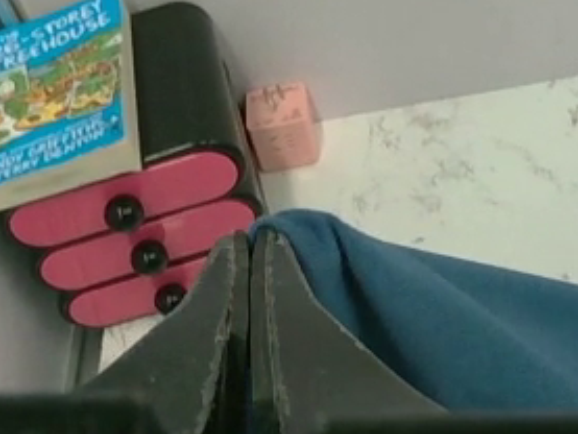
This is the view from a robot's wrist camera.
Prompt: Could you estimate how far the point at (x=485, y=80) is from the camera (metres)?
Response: Roughly 0.818 metres

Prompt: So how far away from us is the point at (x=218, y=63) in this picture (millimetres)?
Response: Roughly 692 millimetres

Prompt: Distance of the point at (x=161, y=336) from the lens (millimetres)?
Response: Roughly 95 millimetres

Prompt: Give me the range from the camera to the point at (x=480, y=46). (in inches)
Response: Roughly 30.9 inches

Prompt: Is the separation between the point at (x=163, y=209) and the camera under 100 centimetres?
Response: Yes

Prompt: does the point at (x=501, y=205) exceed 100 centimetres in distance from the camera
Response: No

